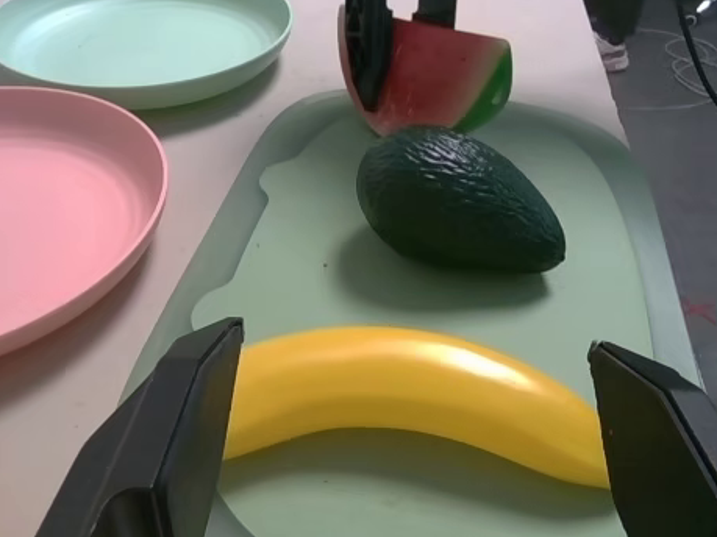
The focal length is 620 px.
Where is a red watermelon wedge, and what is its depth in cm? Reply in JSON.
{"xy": [450, 75], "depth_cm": 32.5}
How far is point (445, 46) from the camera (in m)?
0.321
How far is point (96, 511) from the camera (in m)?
0.075
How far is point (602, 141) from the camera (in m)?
0.360
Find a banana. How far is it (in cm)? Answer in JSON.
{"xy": [336, 378], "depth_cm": 18.8}
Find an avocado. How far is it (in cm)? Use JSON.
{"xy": [444, 199], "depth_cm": 24.4}
